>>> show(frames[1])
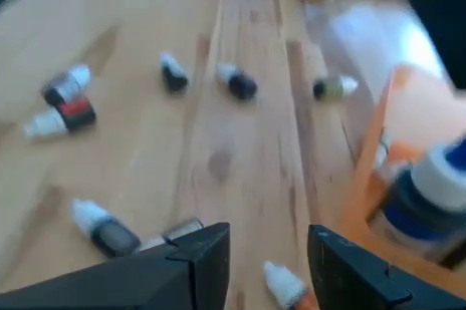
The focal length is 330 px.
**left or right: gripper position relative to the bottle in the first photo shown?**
left

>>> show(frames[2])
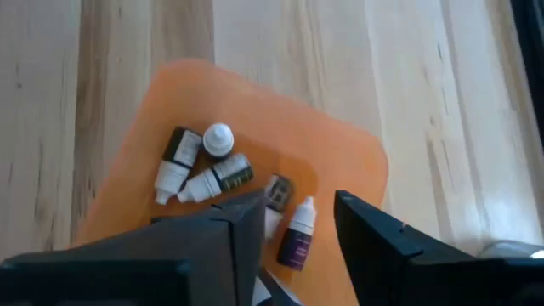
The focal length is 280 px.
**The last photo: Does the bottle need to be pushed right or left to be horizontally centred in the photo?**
right

